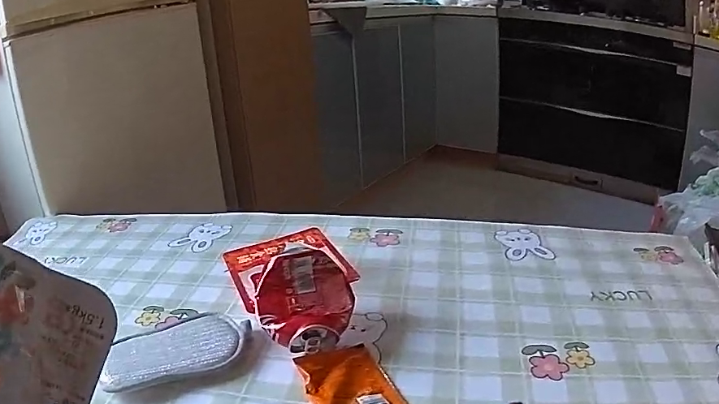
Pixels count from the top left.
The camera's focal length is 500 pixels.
### What's the actual width across the red snack wrapper at (302, 291)? Give it in cm. Round it. Reply in plain English.
Roughly 10 centimeters.

### Along the viewing direction, how far away is the red snack wrapper at (302, 291)? Give it in cm. Round it. Reply in plain English.
I'd say 51 centimeters.

### distance from camera to the orange packet at (353, 394)? Give it in cm. Round it. Reply in plain English.
Looks like 44 centimeters.

